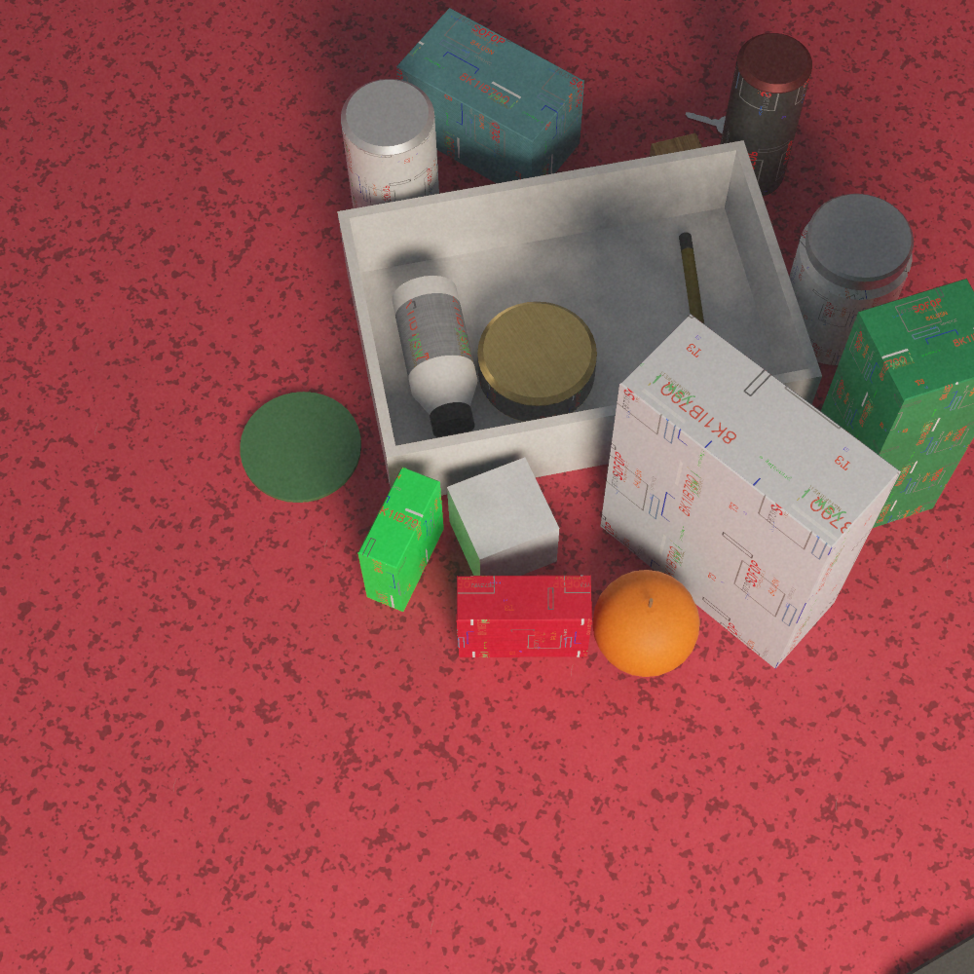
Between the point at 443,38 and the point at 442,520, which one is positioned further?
the point at 443,38

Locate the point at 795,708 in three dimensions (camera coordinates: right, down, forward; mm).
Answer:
(205, 147, 1091)

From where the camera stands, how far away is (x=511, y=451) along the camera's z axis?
3.670ft

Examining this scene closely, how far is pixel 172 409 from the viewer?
1.190 meters

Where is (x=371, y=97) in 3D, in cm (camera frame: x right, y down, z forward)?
(-8.1, -27.4, 115.6)

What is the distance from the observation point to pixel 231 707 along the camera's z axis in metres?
1.094

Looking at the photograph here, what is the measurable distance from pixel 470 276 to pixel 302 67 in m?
0.242

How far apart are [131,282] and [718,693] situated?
1.746 ft

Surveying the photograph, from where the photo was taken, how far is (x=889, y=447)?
3.334ft

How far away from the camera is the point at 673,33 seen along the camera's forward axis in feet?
4.371

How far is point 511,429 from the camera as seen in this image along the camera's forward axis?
1.097 metres

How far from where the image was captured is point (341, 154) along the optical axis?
4.214ft

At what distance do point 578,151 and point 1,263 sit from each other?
0.451 meters

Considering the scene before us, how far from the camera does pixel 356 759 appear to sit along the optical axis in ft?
3.539

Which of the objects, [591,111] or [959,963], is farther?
[591,111]

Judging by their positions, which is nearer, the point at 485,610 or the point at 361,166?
the point at 485,610

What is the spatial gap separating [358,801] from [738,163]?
529 mm

